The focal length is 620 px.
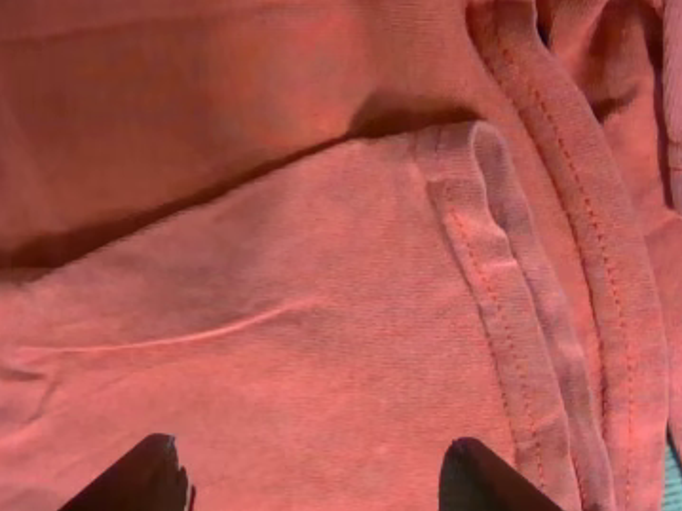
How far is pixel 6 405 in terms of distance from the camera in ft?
0.528

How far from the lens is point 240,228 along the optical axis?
0.143m

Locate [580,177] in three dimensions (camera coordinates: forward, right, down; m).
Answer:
(0.140, 0.053, -0.018)

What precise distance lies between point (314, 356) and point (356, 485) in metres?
0.039

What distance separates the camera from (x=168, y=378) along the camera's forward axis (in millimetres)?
155

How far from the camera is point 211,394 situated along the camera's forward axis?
156mm

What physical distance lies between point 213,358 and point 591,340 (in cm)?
9.2

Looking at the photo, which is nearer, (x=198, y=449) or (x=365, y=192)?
(x=365, y=192)

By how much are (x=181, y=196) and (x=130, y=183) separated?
0.013m

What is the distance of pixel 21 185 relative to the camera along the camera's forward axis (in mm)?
150

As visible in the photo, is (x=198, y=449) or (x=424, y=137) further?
(x=198, y=449)

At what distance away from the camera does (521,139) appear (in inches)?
5.52

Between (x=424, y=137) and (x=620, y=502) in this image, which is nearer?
(x=424, y=137)

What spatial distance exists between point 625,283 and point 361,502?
0.282 feet

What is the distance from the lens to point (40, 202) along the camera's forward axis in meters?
0.151

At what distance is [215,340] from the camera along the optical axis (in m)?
0.149

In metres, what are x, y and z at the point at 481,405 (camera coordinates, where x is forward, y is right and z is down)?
(0.152, 0.034, 0.036)

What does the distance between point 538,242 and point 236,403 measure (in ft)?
0.274

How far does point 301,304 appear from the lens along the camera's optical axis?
0.147 m

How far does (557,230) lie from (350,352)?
0.185 ft

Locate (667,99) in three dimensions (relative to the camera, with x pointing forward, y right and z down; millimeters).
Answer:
(132, 69, -33)
